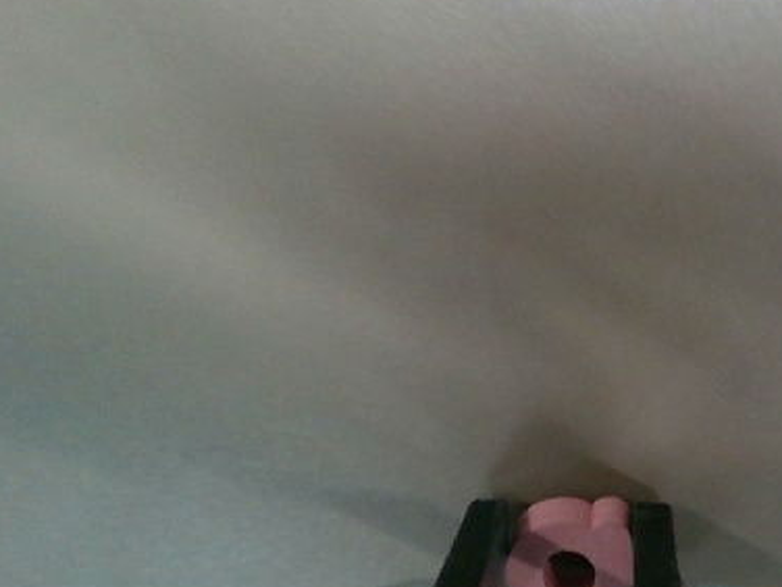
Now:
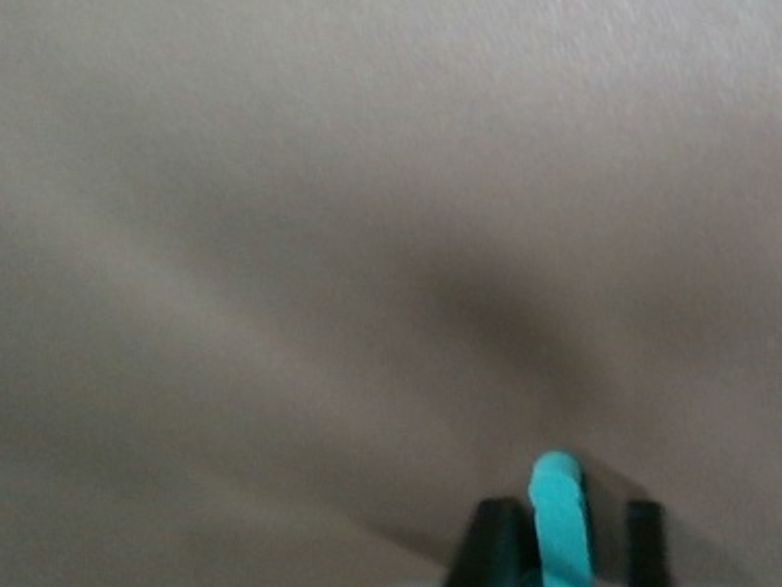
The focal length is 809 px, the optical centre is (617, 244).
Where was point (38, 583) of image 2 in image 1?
[612, 286]
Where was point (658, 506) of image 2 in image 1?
on the gripper
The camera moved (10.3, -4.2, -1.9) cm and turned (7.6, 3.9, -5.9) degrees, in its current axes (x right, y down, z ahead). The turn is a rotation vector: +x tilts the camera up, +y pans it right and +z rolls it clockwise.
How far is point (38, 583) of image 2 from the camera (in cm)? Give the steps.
Match in image 1: (612, 286)
Lens distortion: small
Corrected for the turn = (612, 286) rotated by (-7.6, -3.9, 5.9) degrees = (546, 391)
Parallax in x = 546 - 38 = 508 px
Pixels from centre = 546 - 617 = -71 px
Depth = (focal length · move right - pixels from centre · move ahead) / parallax = (809 · 10.3 - (-71) · (-1.9)) / 508 = (8332.7 - 134.9) / 508 = 8197.8 / 508 = 16.1 cm
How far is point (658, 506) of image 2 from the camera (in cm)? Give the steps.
Match in image 1: it moves with the camera, so can't triangulate
Depth by eye ≈ 15.4 cm
